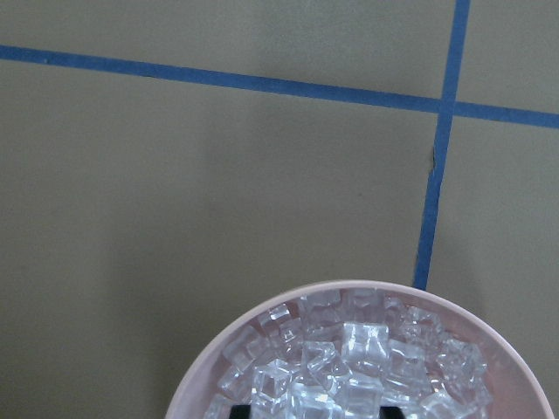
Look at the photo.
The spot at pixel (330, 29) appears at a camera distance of 28.5 cm.
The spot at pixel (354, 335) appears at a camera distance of 22.1 cm.
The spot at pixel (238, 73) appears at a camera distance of 28.8 cm.
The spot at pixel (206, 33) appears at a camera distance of 28.8 cm.
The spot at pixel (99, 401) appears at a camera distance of 30.2 cm.
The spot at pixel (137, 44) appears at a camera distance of 29.0 cm.
